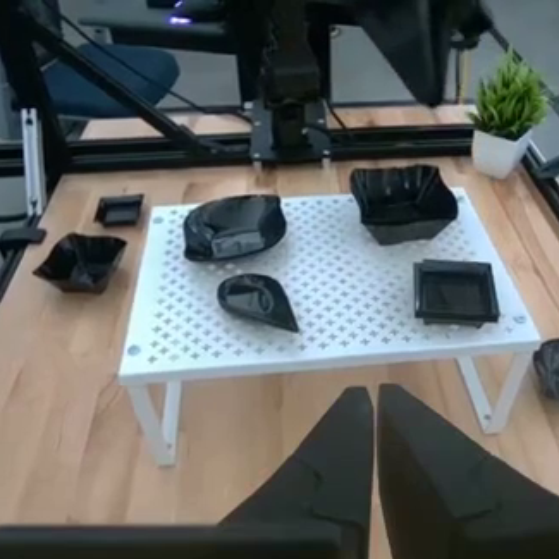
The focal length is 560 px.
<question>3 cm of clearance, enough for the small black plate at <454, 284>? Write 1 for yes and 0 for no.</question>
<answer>0</answer>
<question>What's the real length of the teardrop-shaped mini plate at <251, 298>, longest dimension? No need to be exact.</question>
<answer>The longest visible dimension of the teardrop-shaped mini plate at <251, 298> is 6 cm.</answer>
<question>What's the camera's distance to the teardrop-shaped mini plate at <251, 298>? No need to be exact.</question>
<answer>From the lens, the teardrop-shaped mini plate at <251, 298> is about 43 cm away.</answer>
